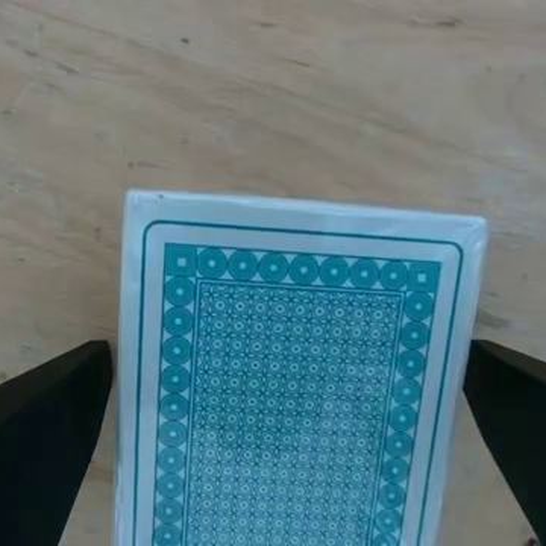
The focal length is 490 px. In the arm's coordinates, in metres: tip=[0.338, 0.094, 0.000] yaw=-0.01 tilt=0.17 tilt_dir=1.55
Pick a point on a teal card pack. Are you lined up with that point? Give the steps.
Teal card pack: pixel (299, 301)
Spot straight below the gripper: (286, 358)
Offset right in the image ≈ 0.001 m
Offset up in the image ≈ 0.016 m
Image right, in the arm's axes = (cos(yaw), sin(yaw)) = (cos(-0.01), sin(-0.01)) = (1.000, -0.010)
Image up, in the arm's axes = (-sin(yaw), cos(yaw)) = (0.010, 1.000)
Move = offset right * image right + offset up * image up = 0.001 * (1.000, -0.010) + 0.016 * (0.010, 1.000) = (0.001, 0.016) m
Goal = tip + move = (0.338, 0.094) + (0.001, 0.016) = (0.339, 0.110) m
Distance to move = sqrt(0.001^2 + 0.016^2) = 0.016 m
Lined up (within 0.02 m)? 0.016 < 0.02, so yes
